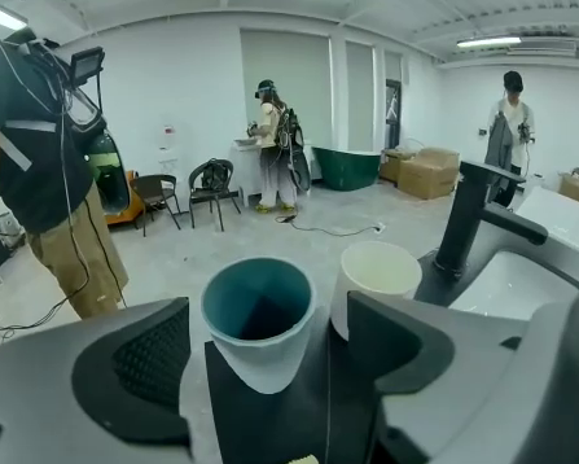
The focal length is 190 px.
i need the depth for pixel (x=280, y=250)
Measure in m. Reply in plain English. Roughly 1.64 m.
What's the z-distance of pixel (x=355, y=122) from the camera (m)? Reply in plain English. It's about 3.04 m away.
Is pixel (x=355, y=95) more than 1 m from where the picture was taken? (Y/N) Y.
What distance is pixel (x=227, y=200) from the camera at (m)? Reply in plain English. Pixel (x=227, y=200) sits about 2.61 m away.
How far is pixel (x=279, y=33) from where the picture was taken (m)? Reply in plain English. It's about 1.95 m away.
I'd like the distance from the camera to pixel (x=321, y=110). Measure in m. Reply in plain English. Approximately 2.77 m.
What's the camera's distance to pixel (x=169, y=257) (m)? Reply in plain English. 1.52 m, roughly.
